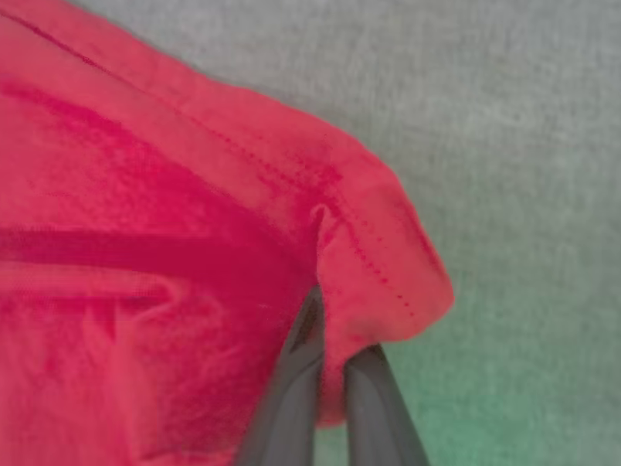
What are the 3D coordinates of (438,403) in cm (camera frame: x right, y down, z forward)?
(4.2, 5.6, 12.4)

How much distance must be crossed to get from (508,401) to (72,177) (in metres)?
0.163

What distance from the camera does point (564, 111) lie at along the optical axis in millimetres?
128

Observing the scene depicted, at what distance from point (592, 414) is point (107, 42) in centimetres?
21.2

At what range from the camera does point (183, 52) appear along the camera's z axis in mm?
139

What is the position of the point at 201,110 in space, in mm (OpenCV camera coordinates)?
(-37, -41, 130)

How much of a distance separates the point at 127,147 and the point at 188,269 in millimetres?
49

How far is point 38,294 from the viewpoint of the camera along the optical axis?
0.130 m

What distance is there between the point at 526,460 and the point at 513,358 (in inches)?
1.31

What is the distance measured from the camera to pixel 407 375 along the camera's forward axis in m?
0.125

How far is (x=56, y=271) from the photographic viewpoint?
0.131 metres

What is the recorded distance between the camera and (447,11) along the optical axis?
13.3 centimetres

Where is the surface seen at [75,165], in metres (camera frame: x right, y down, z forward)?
(-0.080, -0.023, 0.132)

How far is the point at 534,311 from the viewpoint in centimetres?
12.3

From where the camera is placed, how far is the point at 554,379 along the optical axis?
122 mm

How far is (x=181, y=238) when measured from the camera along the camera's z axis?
129 mm

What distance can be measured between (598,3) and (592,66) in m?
0.026

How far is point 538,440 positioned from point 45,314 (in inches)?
6.52
